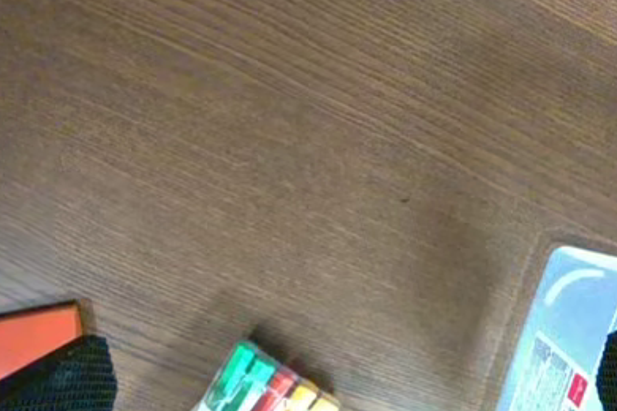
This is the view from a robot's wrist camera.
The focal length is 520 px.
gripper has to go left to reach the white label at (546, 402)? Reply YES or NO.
NO.
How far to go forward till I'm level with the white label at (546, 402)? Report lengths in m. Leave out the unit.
0.099
